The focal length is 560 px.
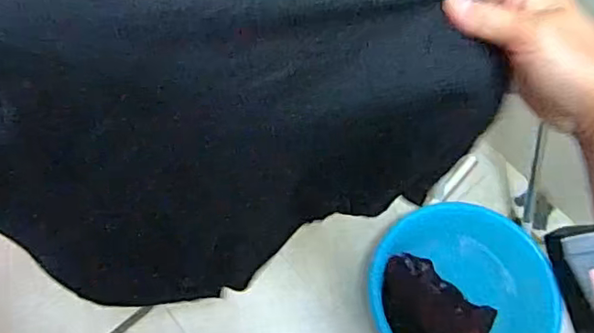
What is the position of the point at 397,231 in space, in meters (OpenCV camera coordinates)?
(0.253, 0.165, 1.453)

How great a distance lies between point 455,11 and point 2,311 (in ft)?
4.87

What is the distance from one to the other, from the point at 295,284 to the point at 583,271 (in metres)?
1.15

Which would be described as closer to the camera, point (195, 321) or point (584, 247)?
point (584, 247)

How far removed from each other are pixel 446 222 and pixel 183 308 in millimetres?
693

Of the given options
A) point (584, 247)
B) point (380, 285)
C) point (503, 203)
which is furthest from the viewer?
point (503, 203)

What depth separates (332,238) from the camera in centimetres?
140.7

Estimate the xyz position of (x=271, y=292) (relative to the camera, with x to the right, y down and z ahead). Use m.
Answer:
(-0.067, 0.320, 1.441)

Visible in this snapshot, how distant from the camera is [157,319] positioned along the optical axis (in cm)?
141.4

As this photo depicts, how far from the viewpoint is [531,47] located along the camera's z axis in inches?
12.69

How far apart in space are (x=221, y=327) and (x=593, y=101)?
1256 millimetres

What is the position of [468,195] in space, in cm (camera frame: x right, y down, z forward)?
(46.8, 7.8, 158.6)

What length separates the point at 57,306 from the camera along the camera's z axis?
1.39 metres

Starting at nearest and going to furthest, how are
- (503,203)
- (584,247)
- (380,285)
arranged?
1. (584,247)
2. (380,285)
3. (503,203)

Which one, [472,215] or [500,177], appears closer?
[472,215]

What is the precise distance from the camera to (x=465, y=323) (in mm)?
1380

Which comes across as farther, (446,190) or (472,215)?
(446,190)

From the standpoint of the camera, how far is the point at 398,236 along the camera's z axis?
1456mm

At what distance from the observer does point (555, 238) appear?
320mm

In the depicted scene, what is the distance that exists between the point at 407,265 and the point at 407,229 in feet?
0.30

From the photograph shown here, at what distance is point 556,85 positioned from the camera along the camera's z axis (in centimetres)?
32.7

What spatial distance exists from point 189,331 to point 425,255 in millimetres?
625

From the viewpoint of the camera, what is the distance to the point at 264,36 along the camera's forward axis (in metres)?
0.62
